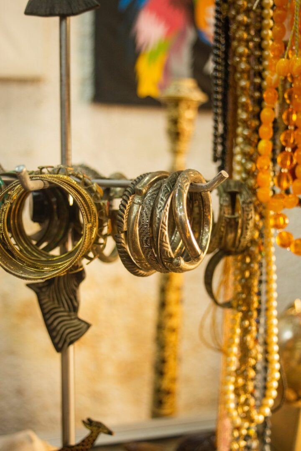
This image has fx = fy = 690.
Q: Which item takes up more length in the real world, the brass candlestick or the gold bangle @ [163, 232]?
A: brass candlestick
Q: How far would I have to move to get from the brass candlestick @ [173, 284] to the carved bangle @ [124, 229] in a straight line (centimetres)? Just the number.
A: 46.6
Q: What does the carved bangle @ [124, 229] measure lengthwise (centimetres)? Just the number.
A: 6.3
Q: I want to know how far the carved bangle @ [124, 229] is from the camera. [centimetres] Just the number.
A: 46.7
